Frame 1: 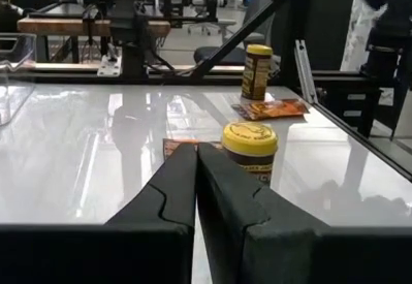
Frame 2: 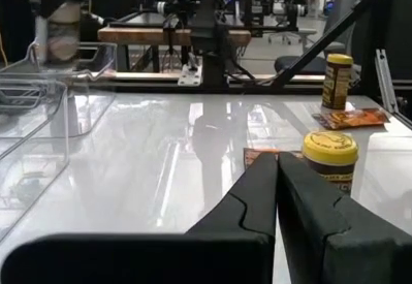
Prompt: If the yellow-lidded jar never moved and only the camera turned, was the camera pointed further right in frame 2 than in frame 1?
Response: no

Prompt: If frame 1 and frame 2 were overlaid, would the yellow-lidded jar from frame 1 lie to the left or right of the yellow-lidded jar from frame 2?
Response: left

